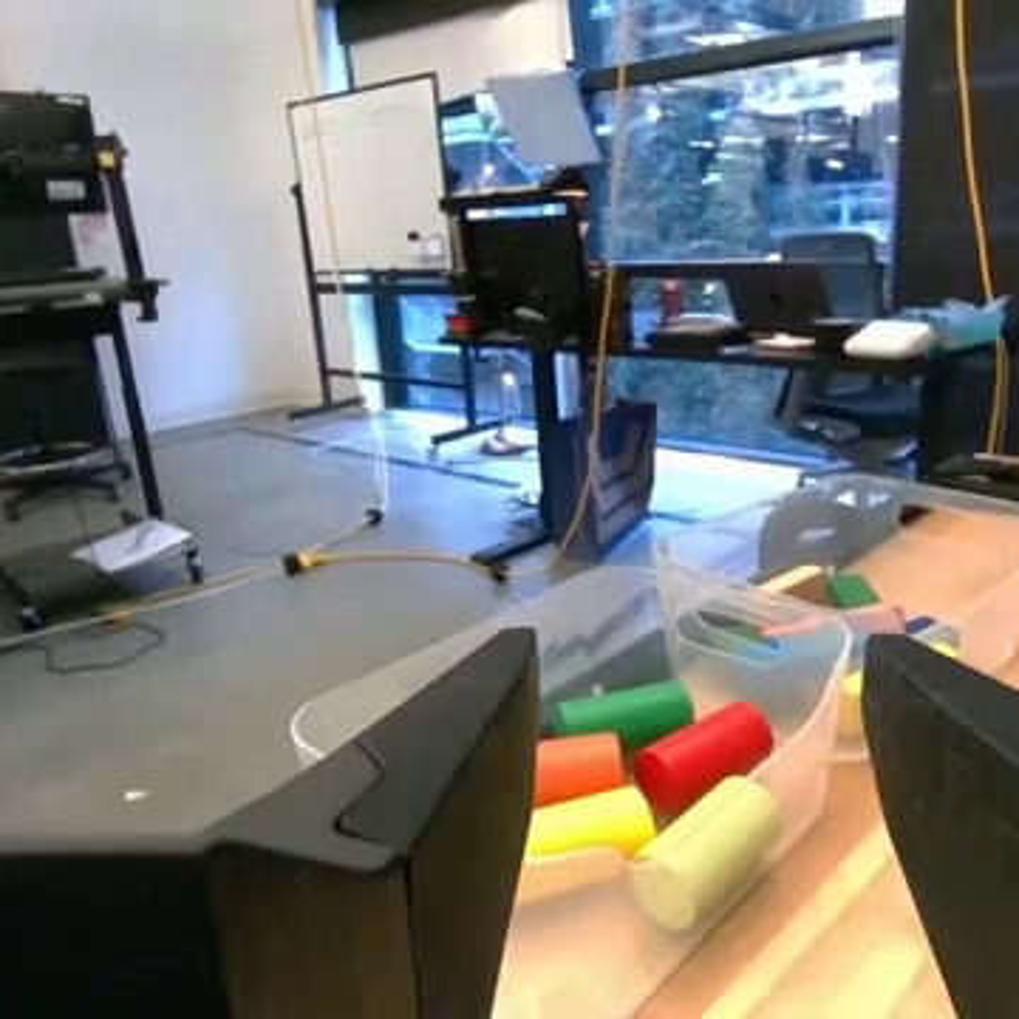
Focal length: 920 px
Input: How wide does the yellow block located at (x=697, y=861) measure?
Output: Around 3.2 centimeters, I'd say.
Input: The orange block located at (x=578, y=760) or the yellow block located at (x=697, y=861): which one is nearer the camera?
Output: The yellow block is in front.
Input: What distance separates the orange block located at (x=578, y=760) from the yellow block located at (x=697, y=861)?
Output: Just about 7.4 centimeters.
